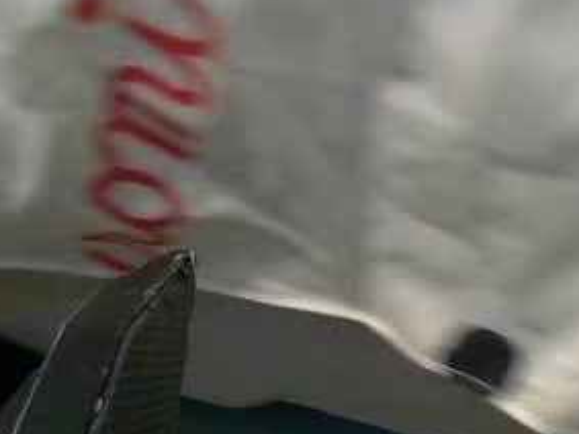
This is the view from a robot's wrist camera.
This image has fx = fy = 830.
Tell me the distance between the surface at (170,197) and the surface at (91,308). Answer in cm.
~11.4 cm

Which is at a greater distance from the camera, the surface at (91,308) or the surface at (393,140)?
the surface at (393,140)

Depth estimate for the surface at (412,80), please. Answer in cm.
~16.8 cm

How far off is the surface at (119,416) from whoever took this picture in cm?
~8.2 cm

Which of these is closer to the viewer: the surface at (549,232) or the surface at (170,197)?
the surface at (549,232)

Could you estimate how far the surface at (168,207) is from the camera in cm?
~20.9 cm

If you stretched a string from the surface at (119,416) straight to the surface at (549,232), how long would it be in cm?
~11.0 cm

